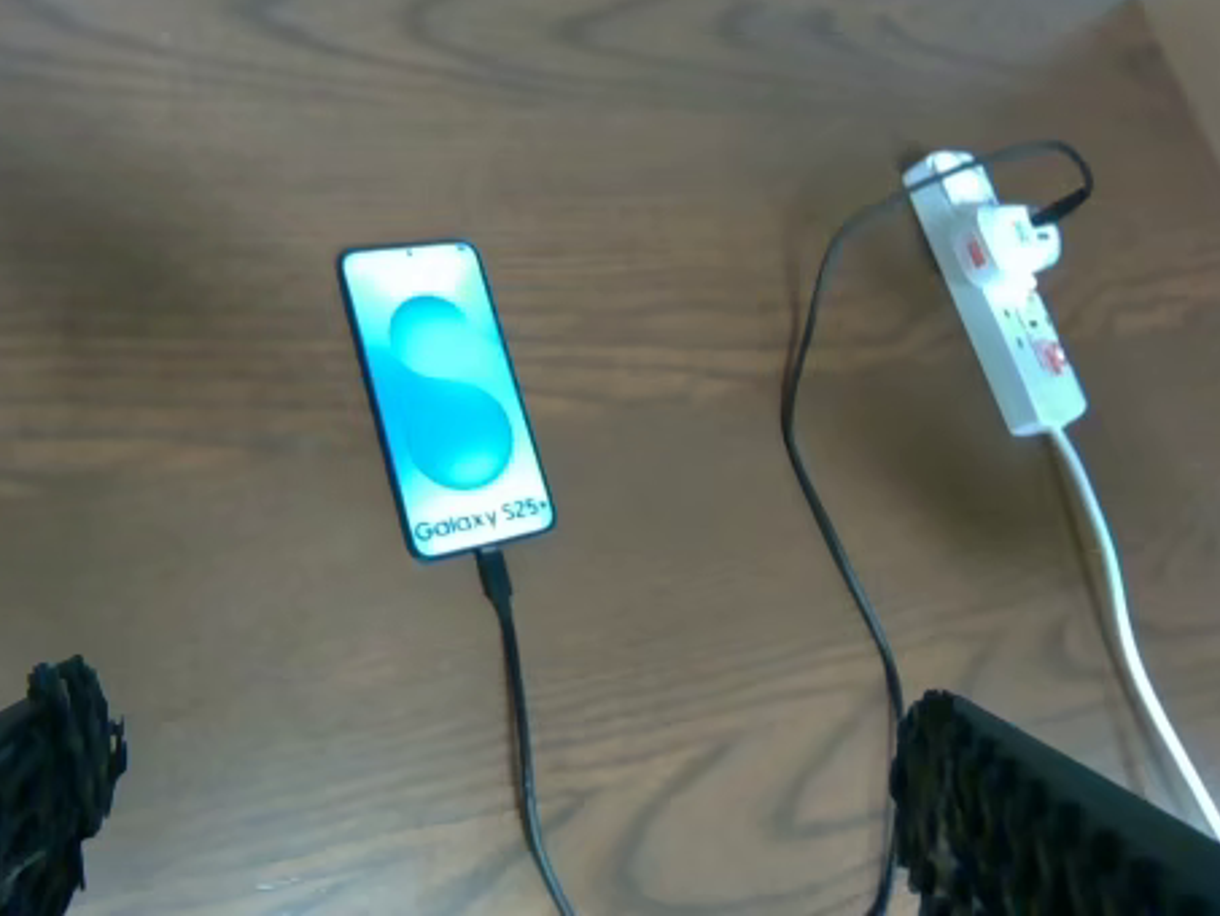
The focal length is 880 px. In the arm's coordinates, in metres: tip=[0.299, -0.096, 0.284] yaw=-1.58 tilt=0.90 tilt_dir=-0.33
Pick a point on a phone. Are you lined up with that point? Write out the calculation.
Phone: pixel (464, 470)
Where the gripper would land if lowered straight down: (222, 766)
Error right in the picture ≈ 0.093 m
Error up in the picture ≈ 0.134 m
Picture right, in the arm's axes = (cos(yaw), sin(yaw)) = (cos(-1.58), sin(-1.58)) = (-0.009, -1.000)
Picture up, in the arm's axes = (-sin(yaw), cos(yaw)) = (1.000, -0.009)
Move = error right × picture right + error up × picture up = 0.093 × (-0.009, -1.000) + 0.134 × (1.000, -0.009) = (0.133, -0.094) m
Target = tip + move = (0.299, -0.096) + (0.133, -0.094) = (0.432, -0.190) m
Distance to move = √(0.133² + (-0.094)²) = 0.163 m
Lined up (within 0.02 m)? 0.163 ≥ 0.02, so no
